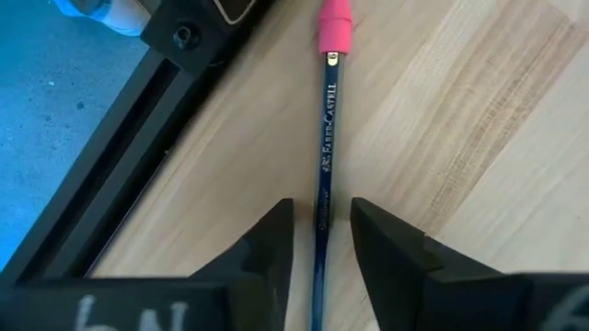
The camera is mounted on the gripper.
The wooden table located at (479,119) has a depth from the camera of 10.6 centimetres.
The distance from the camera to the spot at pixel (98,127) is 10.1 centimetres.
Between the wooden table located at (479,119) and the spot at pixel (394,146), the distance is 3.2 centimetres.
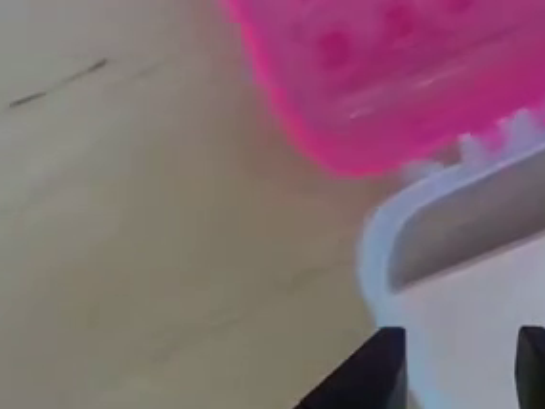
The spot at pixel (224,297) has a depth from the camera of 15.5 centimetres.
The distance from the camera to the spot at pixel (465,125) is 13.2 centimetres.
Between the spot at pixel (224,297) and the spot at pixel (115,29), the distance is 6.5 centimetres.
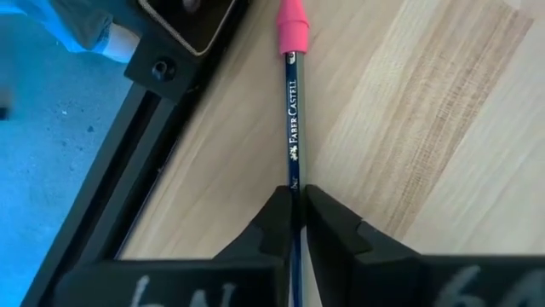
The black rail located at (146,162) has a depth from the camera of 10.8 centimetres.
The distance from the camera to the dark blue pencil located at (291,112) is 10.4 centimetres.
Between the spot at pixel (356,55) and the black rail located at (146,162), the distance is 9.2 centimetres.
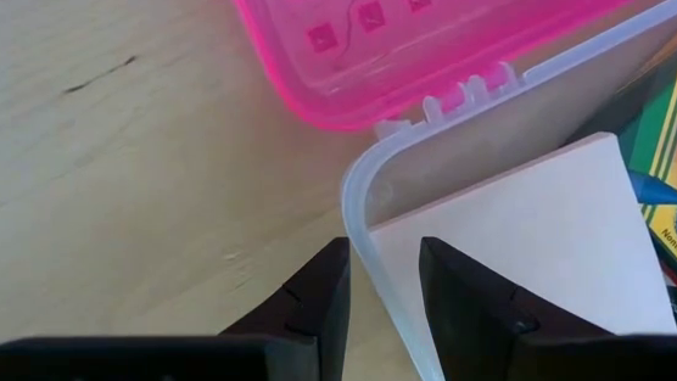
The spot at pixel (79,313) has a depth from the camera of 11.5 centimetres.
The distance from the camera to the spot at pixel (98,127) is 11.0 centimetres.
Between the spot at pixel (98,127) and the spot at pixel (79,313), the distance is 5.4 centimetres.
